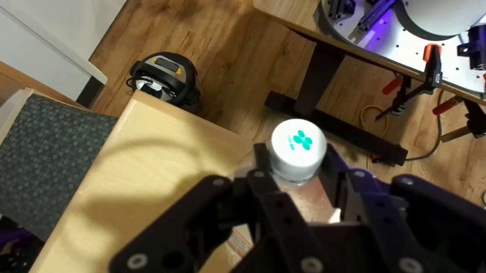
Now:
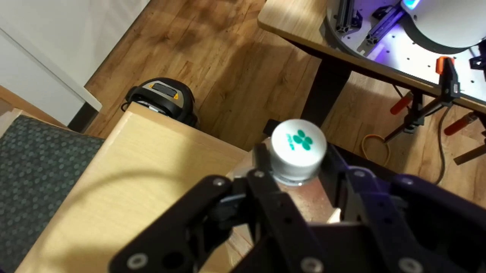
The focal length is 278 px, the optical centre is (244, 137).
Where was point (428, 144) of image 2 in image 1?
[427, 114]
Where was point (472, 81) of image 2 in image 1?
[457, 68]
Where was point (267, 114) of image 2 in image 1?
[268, 85]
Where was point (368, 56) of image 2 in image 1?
[359, 43]
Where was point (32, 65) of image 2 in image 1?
[37, 43]
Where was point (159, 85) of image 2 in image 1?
[162, 59]
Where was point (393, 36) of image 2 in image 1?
[385, 22]
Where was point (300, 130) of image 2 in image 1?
moved
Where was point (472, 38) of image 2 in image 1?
[459, 26]
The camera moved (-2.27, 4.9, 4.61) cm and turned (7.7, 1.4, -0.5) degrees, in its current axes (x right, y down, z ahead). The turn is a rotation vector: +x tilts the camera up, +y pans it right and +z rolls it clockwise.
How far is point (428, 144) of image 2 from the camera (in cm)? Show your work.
In image 1: (427, 114)
Lens distortion: small
Without the rotation = (427, 114) rotated by (-7.7, -1.4, 0.5) degrees = (417, 153)
Parallax in x = 417 − 428 = -11 px
Pixels from centre = 417 − 244 = 173 px
Depth = (focal length × move right − pixels from centre × move ahead) ÷ parallax = (278 × (-2.27) − 173 × 4.61) ÷ (-11) = (-631.06 − 797.53) ÷ (-11) = -1428.59 ÷ (-11) = 129.9 cm
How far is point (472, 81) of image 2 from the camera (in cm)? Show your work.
In image 1: (457, 68)
Lens distortion: small
Without the rotation = (457, 68) rotated by (-7.7, -1.4, 0.5) degrees = (442, 109)
Parallax in x = 442 − 472 = -30 px
Pixels from centre = 442 − 244 = 198 px
Depth = (focal length × move right − pixels from centre × move ahead) ÷ parallax = (278 × (-2.27) − 198 × 4.61) ÷ (-30) = (-631.06 − 912.78) ÷ (-30) = -1543.84 ÷ (-30) = 51.5 cm
